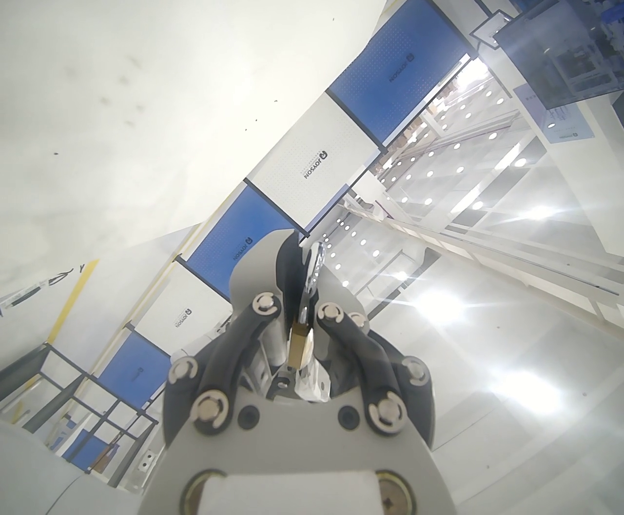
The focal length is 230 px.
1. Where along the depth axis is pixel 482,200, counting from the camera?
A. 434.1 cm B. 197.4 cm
A
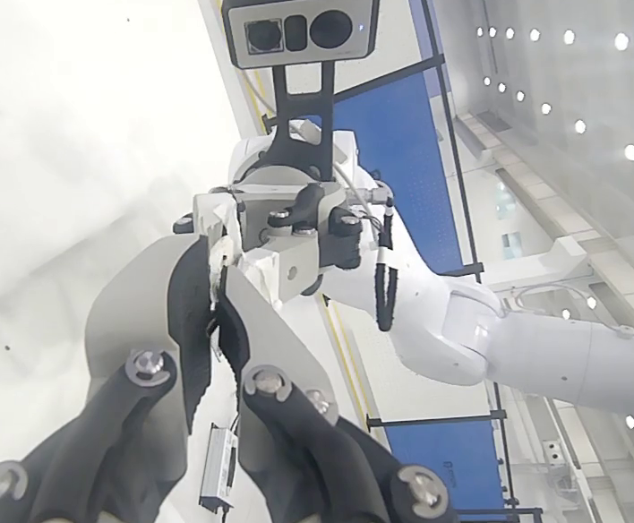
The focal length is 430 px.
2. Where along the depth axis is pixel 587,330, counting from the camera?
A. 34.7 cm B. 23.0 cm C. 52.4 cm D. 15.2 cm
C
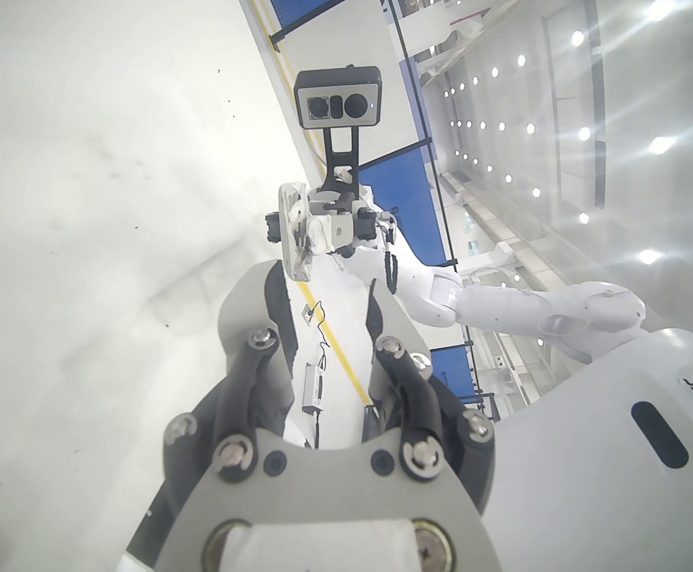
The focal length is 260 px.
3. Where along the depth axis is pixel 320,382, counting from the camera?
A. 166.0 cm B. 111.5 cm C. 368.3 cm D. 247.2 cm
A
